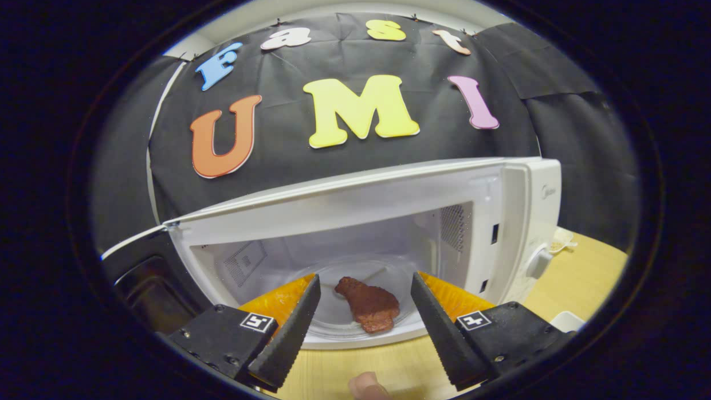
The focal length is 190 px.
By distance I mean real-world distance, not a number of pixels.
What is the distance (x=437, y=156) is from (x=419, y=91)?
0.287 m

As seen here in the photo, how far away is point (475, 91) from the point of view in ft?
1.655

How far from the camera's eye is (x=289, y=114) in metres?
0.509

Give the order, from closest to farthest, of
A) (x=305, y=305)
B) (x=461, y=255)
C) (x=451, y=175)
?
(x=305, y=305), (x=451, y=175), (x=461, y=255)

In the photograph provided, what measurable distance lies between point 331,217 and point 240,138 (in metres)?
0.573

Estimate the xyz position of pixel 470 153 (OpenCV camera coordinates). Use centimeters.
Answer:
(41.8, -19.8, 55.8)

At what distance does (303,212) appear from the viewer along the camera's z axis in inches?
5.09

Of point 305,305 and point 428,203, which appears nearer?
point 305,305

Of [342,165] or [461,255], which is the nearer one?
[461,255]

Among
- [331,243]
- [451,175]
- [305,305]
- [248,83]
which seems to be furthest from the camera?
[248,83]

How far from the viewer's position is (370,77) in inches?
20.20

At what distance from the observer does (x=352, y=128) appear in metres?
0.534

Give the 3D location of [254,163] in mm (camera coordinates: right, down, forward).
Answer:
(-325, -134, 517)

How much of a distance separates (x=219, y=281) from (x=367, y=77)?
0.737 m

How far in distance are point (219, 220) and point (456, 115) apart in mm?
737

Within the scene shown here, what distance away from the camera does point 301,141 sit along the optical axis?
528mm

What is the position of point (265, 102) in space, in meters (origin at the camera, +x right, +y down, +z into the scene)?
(-0.308, -0.380, 0.486)

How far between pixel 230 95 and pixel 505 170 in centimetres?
79.3

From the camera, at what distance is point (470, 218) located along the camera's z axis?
0.138 metres

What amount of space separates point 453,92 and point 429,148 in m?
0.314

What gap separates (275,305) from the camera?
0.086 m

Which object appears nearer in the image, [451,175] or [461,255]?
[451,175]

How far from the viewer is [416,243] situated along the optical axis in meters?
0.277
